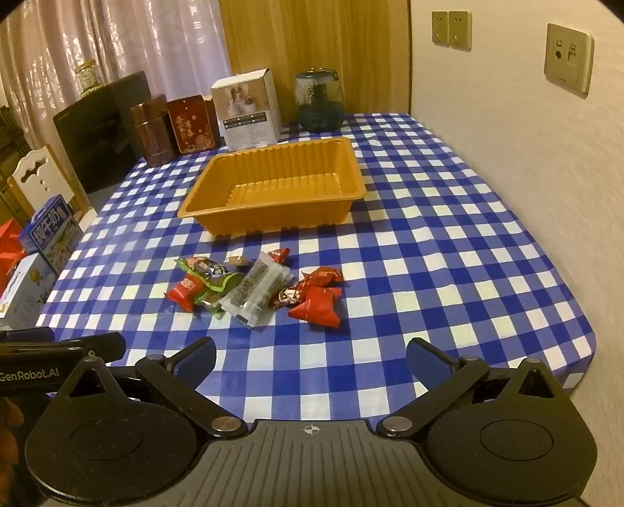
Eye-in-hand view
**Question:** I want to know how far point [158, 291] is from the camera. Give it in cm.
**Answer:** about 37.5 cm

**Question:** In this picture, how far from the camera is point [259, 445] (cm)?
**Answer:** about 5.0 cm

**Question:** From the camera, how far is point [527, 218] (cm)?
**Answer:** about 37.8 cm

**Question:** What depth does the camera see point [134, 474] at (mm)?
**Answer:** about 36 mm

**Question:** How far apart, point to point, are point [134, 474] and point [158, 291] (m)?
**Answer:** about 0.387 m

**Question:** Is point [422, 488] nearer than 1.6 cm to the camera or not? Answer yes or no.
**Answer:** no

